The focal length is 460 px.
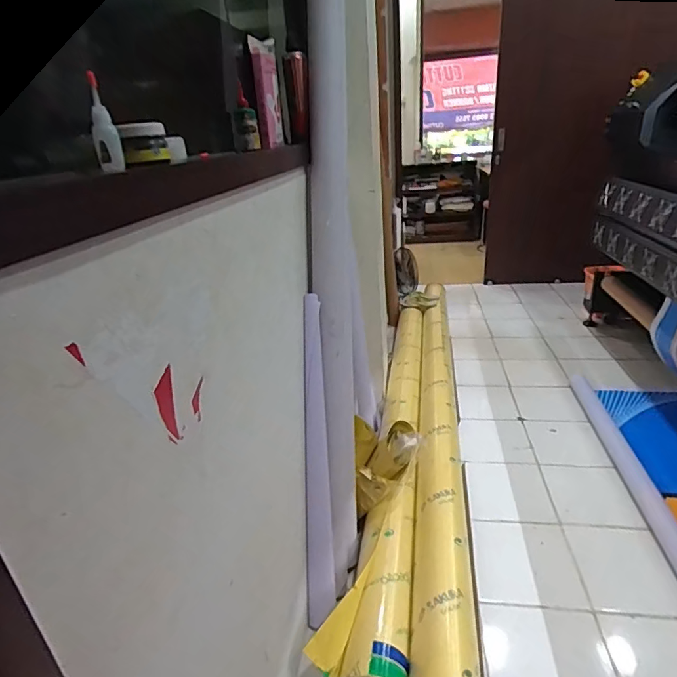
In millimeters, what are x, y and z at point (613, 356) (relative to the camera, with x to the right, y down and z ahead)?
(1449, 95, 2417)

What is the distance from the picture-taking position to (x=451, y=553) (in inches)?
49.97

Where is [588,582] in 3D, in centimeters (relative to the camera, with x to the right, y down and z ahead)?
(70.3, 68.5, 129.0)

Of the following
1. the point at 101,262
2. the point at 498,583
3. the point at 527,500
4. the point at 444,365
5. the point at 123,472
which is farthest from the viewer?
the point at 444,365

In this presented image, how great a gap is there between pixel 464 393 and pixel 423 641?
4.139 ft

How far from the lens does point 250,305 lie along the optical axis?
0.84m

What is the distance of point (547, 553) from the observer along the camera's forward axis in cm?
138.4

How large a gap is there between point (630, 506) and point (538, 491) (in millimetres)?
282

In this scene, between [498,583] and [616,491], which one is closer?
[498,583]

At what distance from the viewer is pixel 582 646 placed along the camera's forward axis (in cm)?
114.7

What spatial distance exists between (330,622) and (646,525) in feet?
3.44

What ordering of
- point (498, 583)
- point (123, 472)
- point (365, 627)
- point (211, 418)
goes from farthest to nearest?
point (498, 583), point (365, 627), point (211, 418), point (123, 472)

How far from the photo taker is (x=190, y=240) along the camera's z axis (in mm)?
602

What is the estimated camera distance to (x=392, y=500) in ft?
4.77

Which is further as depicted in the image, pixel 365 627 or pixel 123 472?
pixel 365 627

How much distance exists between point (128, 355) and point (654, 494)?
1734 millimetres

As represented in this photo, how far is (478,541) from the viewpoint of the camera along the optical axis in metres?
1.44

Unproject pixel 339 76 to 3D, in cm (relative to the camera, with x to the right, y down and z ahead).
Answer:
(0.3, -70.9, 124.3)

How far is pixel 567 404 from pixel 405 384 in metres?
0.74

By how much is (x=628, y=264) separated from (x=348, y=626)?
76.10 inches

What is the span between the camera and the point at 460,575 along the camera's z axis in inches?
48.14

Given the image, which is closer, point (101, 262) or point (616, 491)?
point (101, 262)

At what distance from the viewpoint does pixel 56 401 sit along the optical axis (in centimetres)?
40.2
